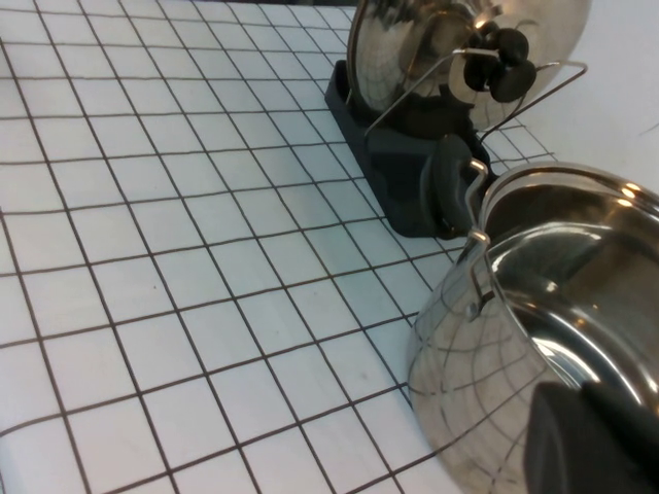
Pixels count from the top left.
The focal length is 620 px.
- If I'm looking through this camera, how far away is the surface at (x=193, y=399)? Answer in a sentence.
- The surface at (x=193, y=399) has a depth from the camera of 37.8 cm.
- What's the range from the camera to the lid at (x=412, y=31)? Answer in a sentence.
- From the viewpoint of this photo, the lid at (x=412, y=31) is 50.3 cm away.
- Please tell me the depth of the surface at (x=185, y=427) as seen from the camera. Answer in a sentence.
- Looking through the camera, the surface at (x=185, y=427) is about 36.5 cm away.
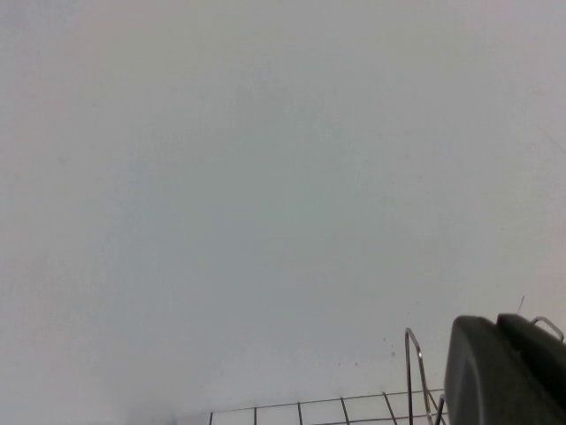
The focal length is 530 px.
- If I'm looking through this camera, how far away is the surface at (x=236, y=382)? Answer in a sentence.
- The surface at (x=236, y=382) has a depth from the camera of 58.6 cm.
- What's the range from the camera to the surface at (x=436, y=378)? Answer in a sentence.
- From the viewpoint of this photo, the surface at (x=436, y=378) is 59.5 cm away.
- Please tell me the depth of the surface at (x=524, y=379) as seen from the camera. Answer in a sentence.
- Looking through the camera, the surface at (x=524, y=379) is about 8.3 cm away.
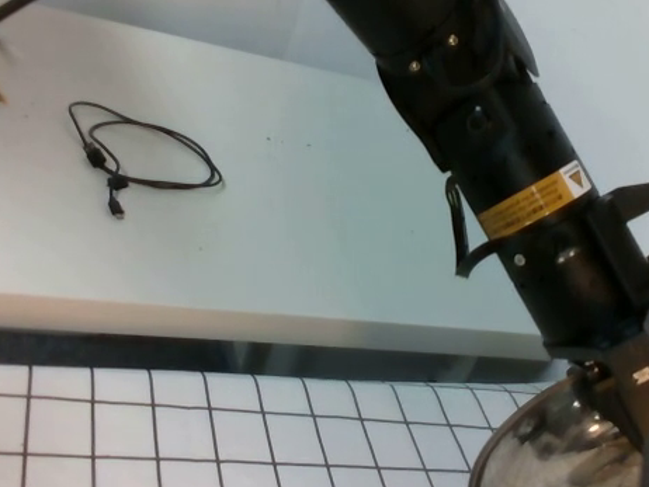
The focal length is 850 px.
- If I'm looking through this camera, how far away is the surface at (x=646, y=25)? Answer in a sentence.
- The surface at (x=646, y=25) has a depth from the camera of 82.4 cm.
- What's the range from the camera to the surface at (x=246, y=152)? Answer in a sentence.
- From the viewpoint of this photo, the surface at (x=246, y=152) is 88.6 cm away.
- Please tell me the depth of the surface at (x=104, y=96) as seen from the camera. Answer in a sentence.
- Looking through the camera, the surface at (x=104, y=96) is about 89.0 cm away.
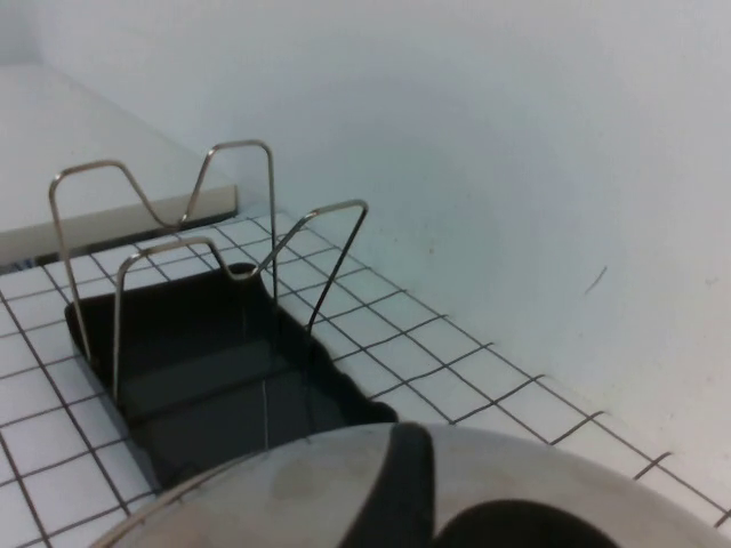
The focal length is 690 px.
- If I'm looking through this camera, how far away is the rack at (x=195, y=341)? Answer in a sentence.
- The rack at (x=195, y=341) has a depth from the camera of 53.4 cm.
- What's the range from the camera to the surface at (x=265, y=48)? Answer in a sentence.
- From the viewpoint of this photo, the surface at (x=265, y=48) is 67.6 cm away.
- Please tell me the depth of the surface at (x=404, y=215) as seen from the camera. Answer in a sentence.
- Looking through the camera, the surface at (x=404, y=215) is about 59.5 cm away.
